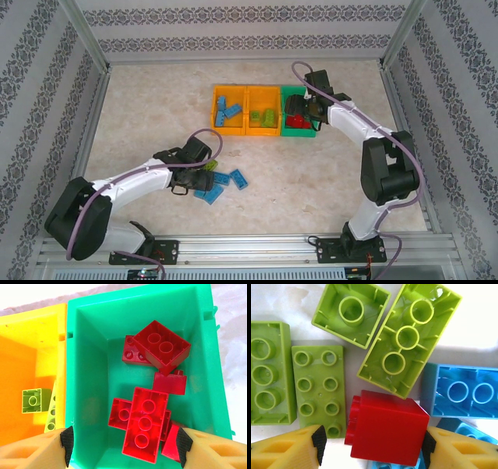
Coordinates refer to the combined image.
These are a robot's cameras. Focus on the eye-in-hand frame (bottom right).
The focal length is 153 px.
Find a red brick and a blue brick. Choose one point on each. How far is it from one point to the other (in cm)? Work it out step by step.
Red brick: pixel (386, 428), depth ≈ 8.1 cm
Blue brick: pixel (461, 392), depth ≈ 9.3 cm
Offset in the image plane ≈ 5.1 cm
Depth offset = 9.3 - 8.1 = 1.2 cm
Straight-line distance = √(offset in the image plane² + depth offset²) = √(5.1² + 1.2²) = 5.2 cm
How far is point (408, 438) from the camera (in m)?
0.083
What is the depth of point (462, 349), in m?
0.108
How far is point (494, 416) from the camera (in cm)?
9.5
